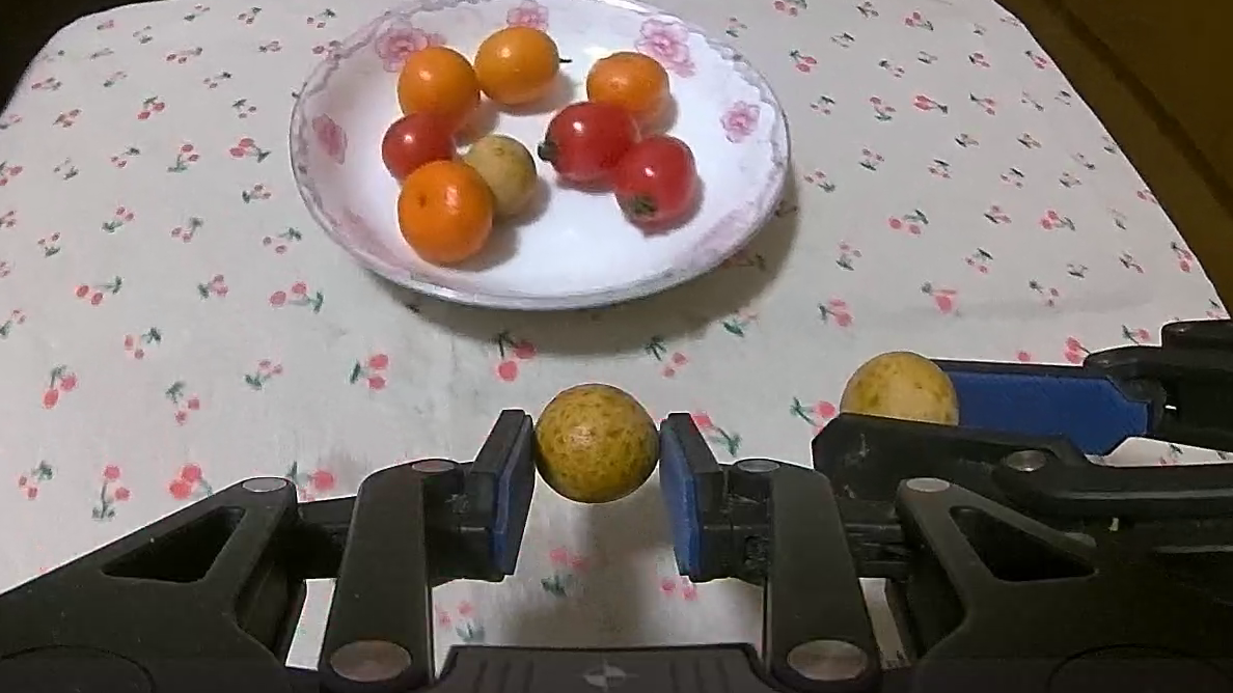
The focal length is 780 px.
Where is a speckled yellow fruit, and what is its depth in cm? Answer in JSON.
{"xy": [903, 386], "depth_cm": 14.9}
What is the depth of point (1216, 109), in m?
0.602
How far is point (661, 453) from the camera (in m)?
0.147
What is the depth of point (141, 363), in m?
0.226
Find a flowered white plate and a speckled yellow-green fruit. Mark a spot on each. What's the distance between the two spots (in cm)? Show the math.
Flowered white plate: at (574, 250), depth ≈ 27.1 cm
Speckled yellow-green fruit: at (597, 437), depth ≈ 14.4 cm
Difference across the image ≈ 3.7 cm
Depth difference = 27.1 - 14.4 = 12.7 cm
Total distance = sqrt(difference across the image^2 + depth difference^2) = sqrt(3.7^2 + 12.7^2) = 13.2 cm
